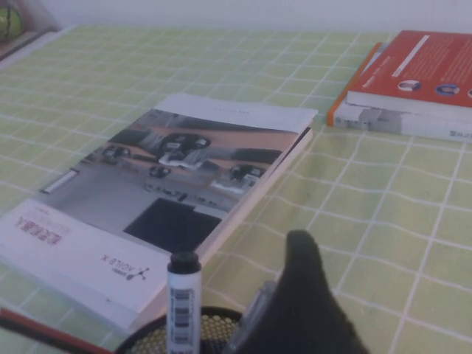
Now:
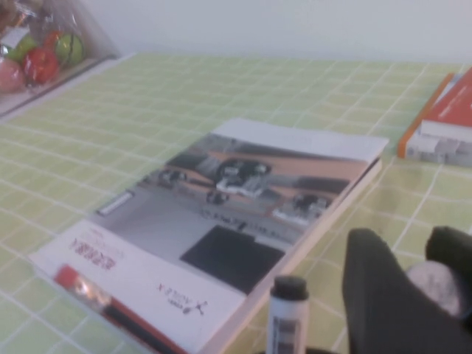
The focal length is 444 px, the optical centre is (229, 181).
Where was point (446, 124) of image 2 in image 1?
[368, 94]
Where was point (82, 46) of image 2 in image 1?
[20, 19]
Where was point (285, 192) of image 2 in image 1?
[222, 164]
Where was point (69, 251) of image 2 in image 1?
[15, 228]
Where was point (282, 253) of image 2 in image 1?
[219, 220]
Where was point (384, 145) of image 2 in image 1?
[313, 116]
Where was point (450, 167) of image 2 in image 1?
[372, 133]
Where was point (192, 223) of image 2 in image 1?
[135, 197]
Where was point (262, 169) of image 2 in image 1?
[202, 143]
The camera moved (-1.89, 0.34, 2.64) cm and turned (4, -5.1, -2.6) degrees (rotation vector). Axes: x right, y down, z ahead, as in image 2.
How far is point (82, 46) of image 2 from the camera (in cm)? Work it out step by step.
Match in image 1: (20, 19)
Lens distortion: small
Corrected for the turn = (20, 19) rotated by (-4, 5.1, 2.6) degrees = (77, 51)
Shift in x = 77 - 82 = -5 px, too small to triangulate
Depth: about 115.7 cm
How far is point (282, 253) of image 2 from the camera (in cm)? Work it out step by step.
Match in image 1: (219, 220)
Lens distortion: small
Corrected for the turn = (219, 220) rotated by (-4, 5.1, 2.6) degrees = (256, 252)
Shift in x = 256 - 282 = -26 px
Pixels from centre = 256 - 229 = 27 px
Depth = (focal length * move right - pixels from centre * move ahead) / shift = (444 * (-1.89) - 27 * 2.64) / (-26) = (-839.16 - 71.28) / (-26) = -910.44 / (-26) = 35.0 cm
